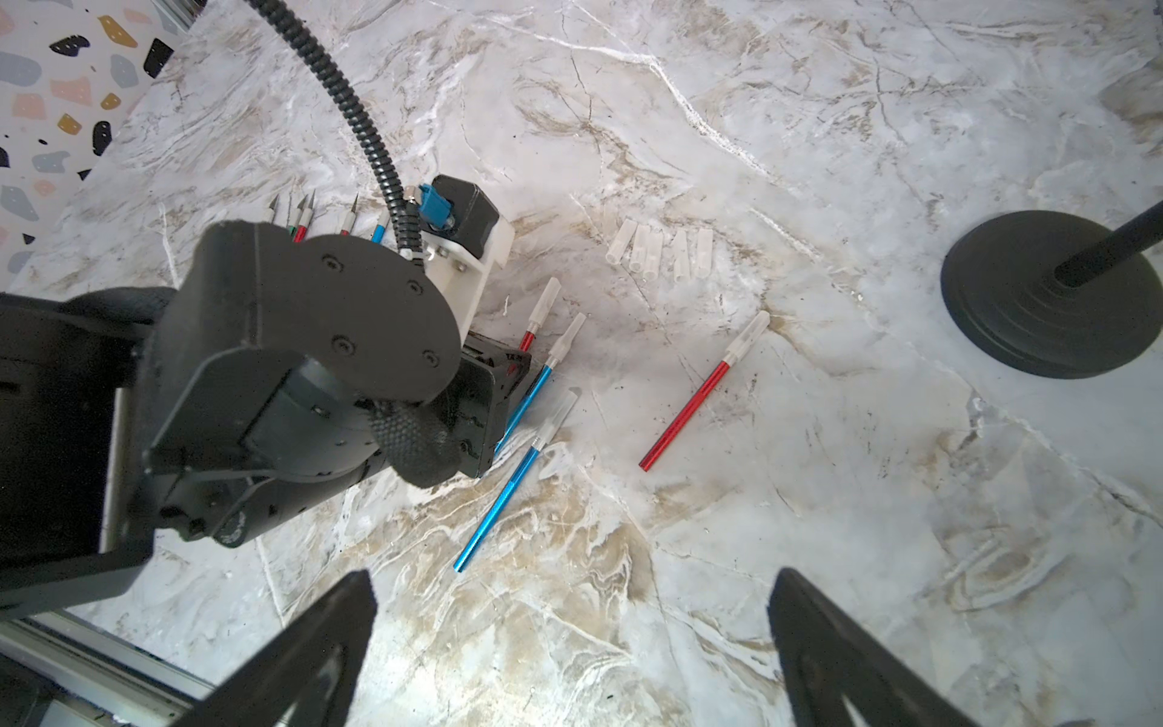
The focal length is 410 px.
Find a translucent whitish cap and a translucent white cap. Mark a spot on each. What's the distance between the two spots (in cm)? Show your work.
Translucent whitish cap: pixel (551, 425), depth ~ 30.2 cm
Translucent white cap: pixel (757, 326), depth ~ 30.0 cm
Offset in the image plane ~ 16.6 cm
Depth offset = 30.2 - 30.0 = 0.2 cm
Distance = sqrt(offset in the image plane**2 + depth offset**2) = sqrt(16.6**2 + 0.2**2) = 16.6 cm
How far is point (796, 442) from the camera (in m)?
0.278
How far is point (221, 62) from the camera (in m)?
0.556
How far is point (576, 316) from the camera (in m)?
0.330
